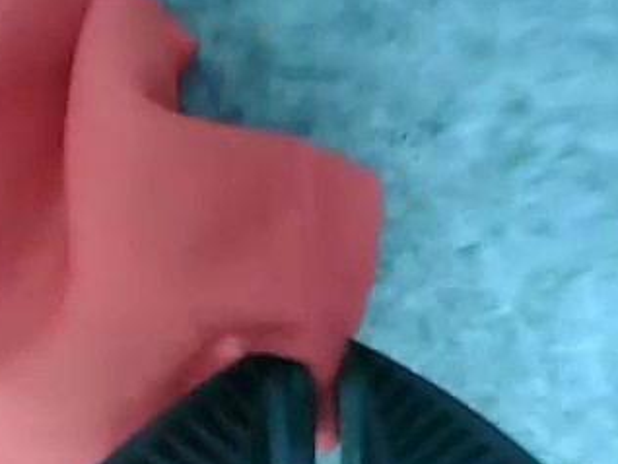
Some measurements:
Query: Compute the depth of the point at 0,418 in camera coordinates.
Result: 13.7 cm.
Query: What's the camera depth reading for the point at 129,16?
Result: 12.1 cm.
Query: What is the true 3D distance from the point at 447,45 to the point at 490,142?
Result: 1.6 cm.
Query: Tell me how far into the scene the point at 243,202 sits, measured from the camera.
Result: 12.5 cm.
